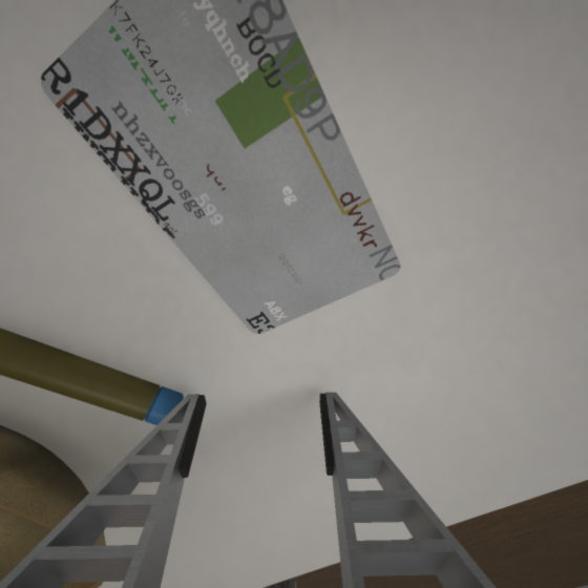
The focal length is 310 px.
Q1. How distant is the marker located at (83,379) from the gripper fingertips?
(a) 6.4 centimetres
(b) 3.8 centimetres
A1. (a) 6.4 centimetres

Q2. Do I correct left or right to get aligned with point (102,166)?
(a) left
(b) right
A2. (a) left

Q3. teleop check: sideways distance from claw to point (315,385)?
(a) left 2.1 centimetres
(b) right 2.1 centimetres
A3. (b) right 2.1 centimetres

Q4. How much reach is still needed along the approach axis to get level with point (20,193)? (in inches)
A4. 0.4 inches.

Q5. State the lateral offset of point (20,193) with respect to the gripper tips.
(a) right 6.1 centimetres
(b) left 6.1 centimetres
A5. (b) left 6.1 centimetres

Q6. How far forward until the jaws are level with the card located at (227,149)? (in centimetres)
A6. 0.6 centimetres.

